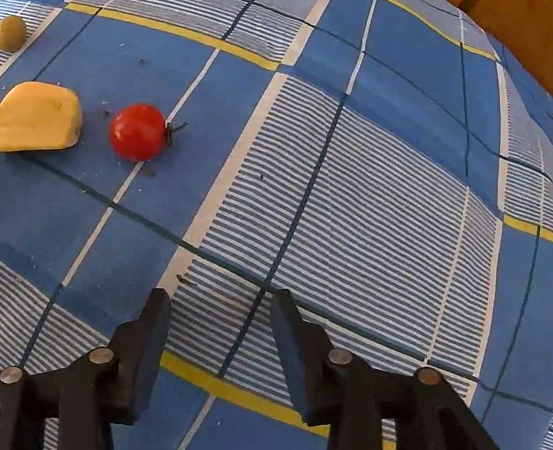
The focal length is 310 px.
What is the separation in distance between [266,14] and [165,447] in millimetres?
245

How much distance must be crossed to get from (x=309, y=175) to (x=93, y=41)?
0.505 ft

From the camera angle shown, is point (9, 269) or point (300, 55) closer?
point (9, 269)

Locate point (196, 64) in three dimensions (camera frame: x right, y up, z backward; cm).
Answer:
(-4.1, 8.8, -15.0)

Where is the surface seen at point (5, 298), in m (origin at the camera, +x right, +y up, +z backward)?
(-0.121, -0.036, -0.098)

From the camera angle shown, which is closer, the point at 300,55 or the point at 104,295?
the point at 104,295

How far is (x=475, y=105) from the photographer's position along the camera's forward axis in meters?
0.20

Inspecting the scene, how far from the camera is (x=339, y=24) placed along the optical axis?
181mm

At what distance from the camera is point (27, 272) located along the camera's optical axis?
104 mm

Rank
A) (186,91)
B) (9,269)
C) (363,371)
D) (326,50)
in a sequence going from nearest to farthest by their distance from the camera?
(363,371)
(9,269)
(186,91)
(326,50)

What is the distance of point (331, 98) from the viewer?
0.16 meters

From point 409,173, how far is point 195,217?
11.7 cm

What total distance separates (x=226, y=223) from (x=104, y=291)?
0.197ft

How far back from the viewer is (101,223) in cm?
11.9

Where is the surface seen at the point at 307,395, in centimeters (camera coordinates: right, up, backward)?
(1.0, -4.3, -7.1)

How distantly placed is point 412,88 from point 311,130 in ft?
0.30

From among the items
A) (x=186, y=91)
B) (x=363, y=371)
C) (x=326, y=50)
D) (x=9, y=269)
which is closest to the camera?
(x=363, y=371)

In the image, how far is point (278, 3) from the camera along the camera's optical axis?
17.6 cm

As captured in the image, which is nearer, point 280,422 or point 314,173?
point 280,422

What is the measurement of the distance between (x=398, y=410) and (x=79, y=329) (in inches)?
4.79

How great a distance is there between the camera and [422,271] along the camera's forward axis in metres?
0.15

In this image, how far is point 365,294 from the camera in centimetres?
13.8

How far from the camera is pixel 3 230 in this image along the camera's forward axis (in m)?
0.10
